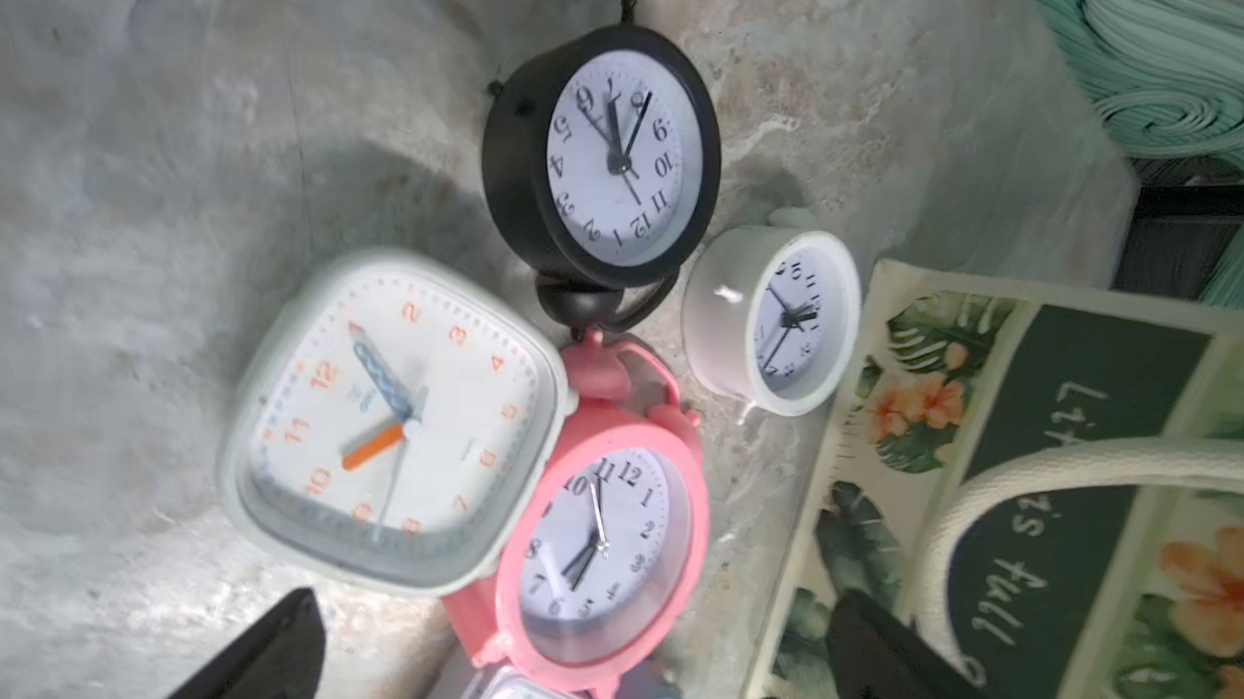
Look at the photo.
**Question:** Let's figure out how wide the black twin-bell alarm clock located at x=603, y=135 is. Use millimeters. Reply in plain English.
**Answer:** Somewhere near 93 mm.

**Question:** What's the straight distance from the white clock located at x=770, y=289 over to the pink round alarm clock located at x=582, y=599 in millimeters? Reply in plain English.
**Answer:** Somewhere around 157 mm.

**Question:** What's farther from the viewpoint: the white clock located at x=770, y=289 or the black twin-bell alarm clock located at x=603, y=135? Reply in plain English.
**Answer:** The white clock is the more distant one.

